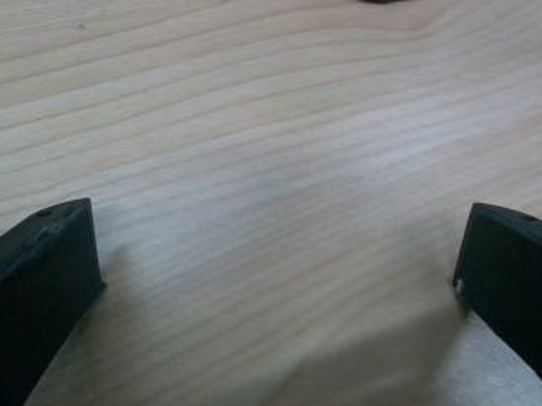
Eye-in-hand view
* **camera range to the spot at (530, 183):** 116 millimeters
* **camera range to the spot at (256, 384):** 86 millimeters
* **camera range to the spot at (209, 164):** 110 millimeters
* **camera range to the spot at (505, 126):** 124 millimeters
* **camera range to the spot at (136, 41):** 129 millimeters
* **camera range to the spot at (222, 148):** 113 millimeters
